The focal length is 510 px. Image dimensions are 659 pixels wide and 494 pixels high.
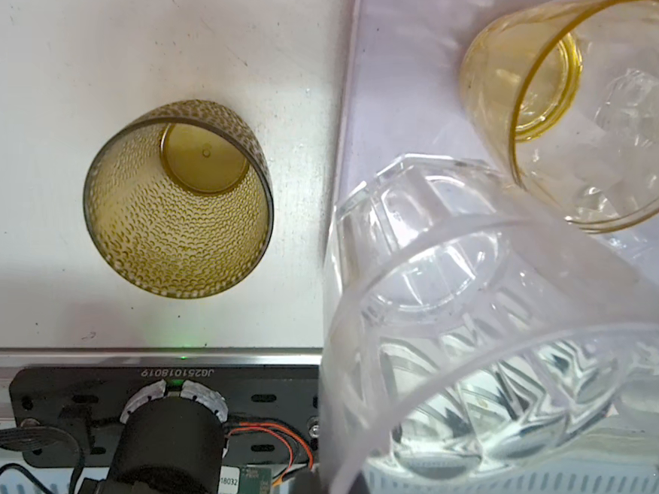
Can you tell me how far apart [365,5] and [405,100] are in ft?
0.160

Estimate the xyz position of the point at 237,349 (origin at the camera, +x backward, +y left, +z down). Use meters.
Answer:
(-0.322, 0.058, 0.060)

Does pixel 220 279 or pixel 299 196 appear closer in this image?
pixel 220 279

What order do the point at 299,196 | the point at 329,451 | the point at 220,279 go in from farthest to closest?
the point at 299,196 → the point at 220,279 → the point at 329,451

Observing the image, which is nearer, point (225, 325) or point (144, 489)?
point (144, 489)

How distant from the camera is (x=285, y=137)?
0.870 ft

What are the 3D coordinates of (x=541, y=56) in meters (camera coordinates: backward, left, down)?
(-0.169, -0.072, -0.061)

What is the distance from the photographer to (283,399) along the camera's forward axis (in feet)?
1.093

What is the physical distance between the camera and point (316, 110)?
260 millimetres

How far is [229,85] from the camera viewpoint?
9.90 inches

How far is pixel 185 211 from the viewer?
259 mm

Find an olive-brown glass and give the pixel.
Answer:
(178, 199)

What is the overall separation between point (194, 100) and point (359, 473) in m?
0.200

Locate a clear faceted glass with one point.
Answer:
(498, 359)

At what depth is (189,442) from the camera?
0.301 m

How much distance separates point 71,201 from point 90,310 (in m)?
0.066

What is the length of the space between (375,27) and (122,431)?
0.247 meters

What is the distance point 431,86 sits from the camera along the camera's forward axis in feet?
0.849

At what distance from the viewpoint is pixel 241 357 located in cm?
32.5
